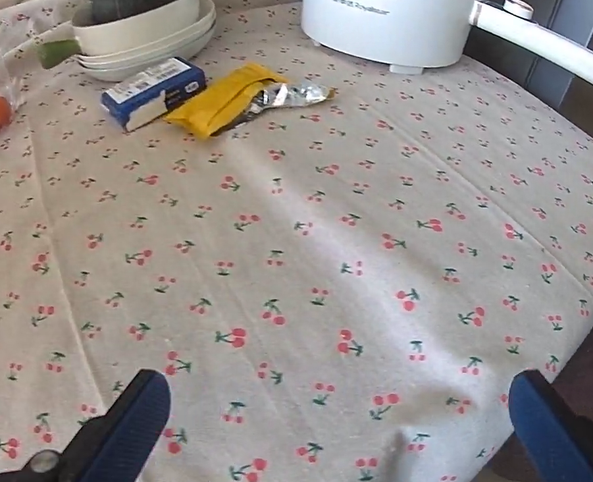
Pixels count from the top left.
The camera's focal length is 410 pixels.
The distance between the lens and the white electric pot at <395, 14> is 0.373 metres.
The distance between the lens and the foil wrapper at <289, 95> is 0.347 metres.
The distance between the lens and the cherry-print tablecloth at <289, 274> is 0.251 metres.
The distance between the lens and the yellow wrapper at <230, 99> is 0.331 metres.
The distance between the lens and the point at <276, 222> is 0.278 metres.
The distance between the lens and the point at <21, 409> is 0.179 metres.
